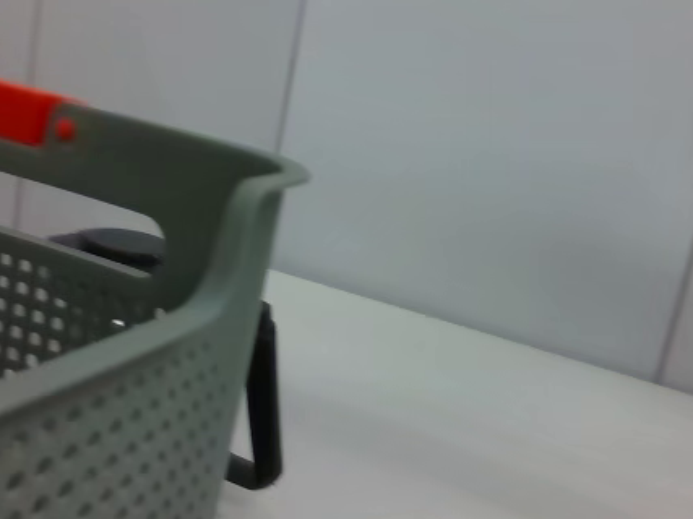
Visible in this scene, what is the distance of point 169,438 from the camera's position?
302 millimetres

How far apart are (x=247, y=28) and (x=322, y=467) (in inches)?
16.37

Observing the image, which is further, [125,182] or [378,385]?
[378,385]

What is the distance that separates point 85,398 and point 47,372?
0.077 feet

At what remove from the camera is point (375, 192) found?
924 mm

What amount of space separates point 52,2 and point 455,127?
40.3cm

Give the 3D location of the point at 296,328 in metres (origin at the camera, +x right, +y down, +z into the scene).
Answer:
(-0.041, 0.057, 0.807)

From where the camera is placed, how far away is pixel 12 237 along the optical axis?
1.398 feet

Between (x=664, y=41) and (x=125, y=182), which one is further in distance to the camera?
(x=664, y=41)

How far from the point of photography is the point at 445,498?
1.852 ft

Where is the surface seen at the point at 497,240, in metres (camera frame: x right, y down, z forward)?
(0.135, -0.017, 0.891)

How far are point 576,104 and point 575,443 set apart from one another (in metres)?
0.31

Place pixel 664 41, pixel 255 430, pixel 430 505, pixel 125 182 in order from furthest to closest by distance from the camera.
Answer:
pixel 664 41 > pixel 430 505 > pixel 255 430 > pixel 125 182

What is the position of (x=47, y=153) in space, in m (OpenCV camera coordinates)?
(-0.126, -0.045, 0.413)

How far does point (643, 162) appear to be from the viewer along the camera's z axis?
836 mm

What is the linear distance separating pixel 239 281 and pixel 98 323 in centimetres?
13.0

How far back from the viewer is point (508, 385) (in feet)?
2.54

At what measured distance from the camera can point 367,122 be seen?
36.03 inches

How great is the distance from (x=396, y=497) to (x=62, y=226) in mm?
285

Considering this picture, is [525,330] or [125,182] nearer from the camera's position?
[125,182]

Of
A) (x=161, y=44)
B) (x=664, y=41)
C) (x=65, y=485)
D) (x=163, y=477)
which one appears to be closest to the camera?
(x=65, y=485)

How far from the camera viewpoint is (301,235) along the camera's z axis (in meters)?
0.96

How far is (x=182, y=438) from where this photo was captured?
1.025ft
